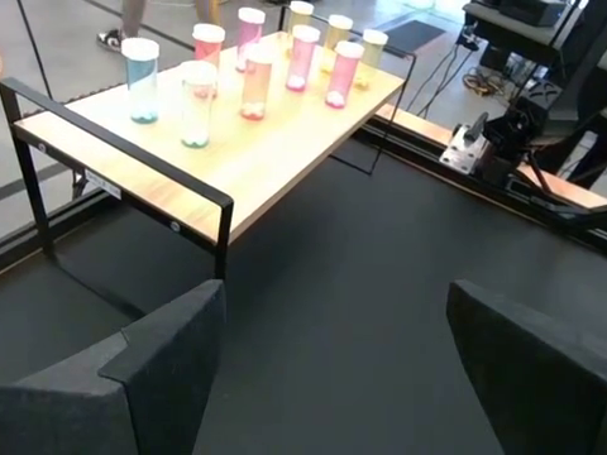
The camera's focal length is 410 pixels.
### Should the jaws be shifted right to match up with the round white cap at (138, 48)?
no

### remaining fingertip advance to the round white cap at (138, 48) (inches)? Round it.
10 in

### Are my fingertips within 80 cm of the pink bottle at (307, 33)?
yes

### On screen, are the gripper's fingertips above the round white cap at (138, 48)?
no

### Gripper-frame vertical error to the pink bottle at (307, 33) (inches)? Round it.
up 4 in

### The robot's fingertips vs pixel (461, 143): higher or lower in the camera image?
lower

